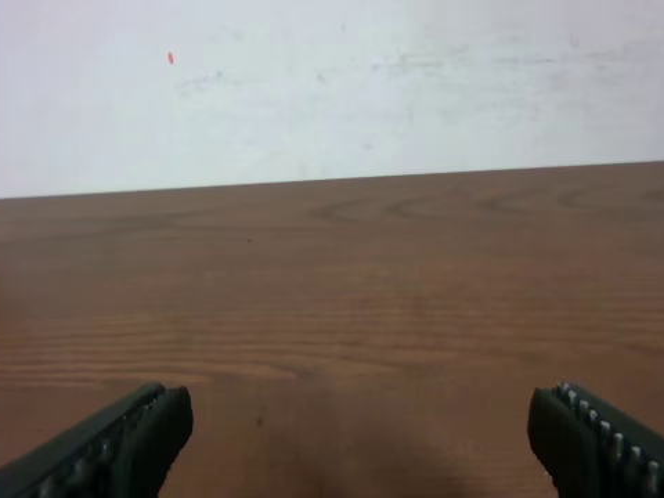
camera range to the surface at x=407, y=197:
54.9 cm
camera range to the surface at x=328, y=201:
55.9 cm
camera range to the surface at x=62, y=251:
50.8 cm
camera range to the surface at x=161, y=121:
57.5 cm
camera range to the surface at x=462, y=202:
52.6 cm
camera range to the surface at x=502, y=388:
29.3 cm
